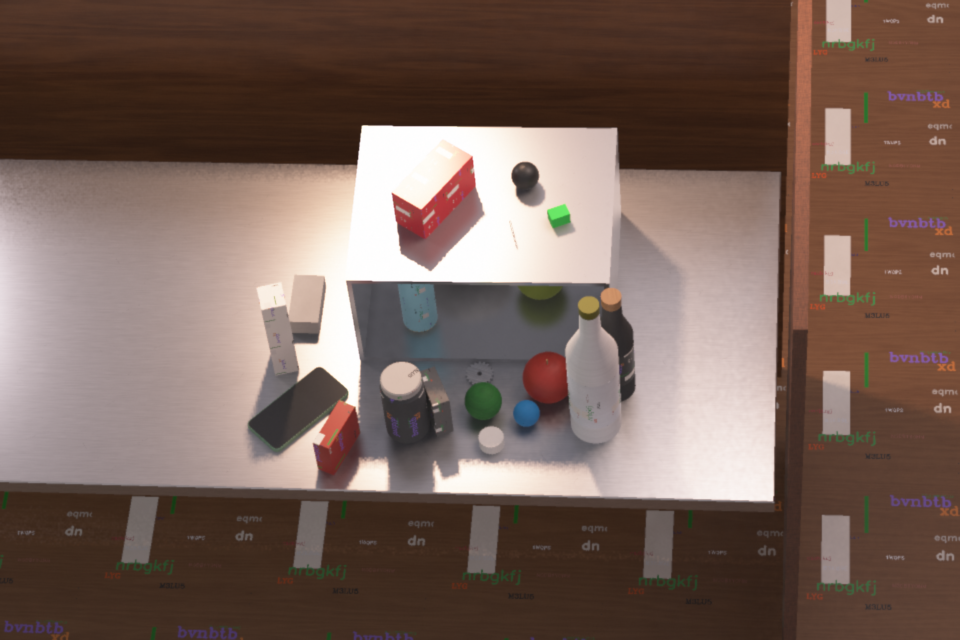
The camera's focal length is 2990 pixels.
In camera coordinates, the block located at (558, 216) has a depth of 4.42 metres.
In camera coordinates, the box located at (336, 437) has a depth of 4.40 metres.
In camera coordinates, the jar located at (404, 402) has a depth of 4.38 metres.
